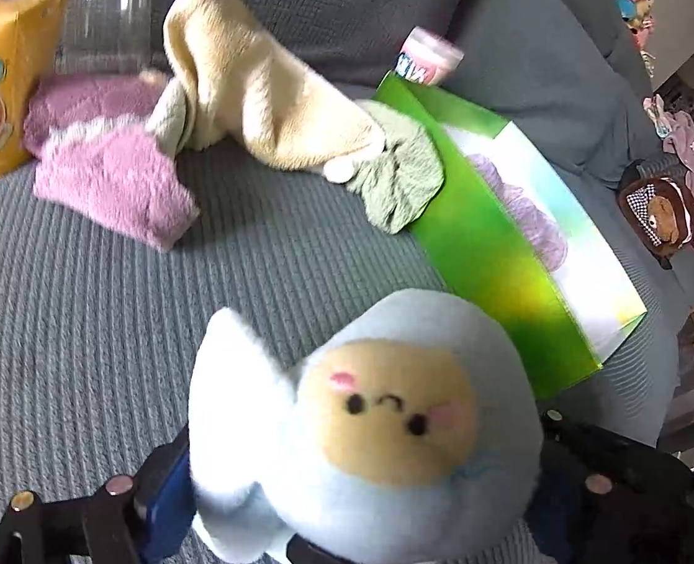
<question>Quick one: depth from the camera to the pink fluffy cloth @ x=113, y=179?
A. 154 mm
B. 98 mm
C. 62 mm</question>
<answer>A. 154 mm</answer>
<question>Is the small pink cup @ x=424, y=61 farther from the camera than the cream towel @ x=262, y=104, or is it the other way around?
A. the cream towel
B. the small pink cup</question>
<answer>B. the small pink cup</answer>
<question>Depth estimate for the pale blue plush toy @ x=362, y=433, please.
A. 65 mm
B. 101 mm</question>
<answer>A. 65 mm</answer>
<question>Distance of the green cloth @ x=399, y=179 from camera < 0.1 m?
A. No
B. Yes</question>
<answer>A. No</answer>
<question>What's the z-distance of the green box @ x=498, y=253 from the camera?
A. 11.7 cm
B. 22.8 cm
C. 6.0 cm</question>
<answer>B. 22.8 cm</answer>
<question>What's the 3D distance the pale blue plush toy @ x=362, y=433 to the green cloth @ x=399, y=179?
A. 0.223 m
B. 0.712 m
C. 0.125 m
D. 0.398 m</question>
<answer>A. 0.223 m</answer>
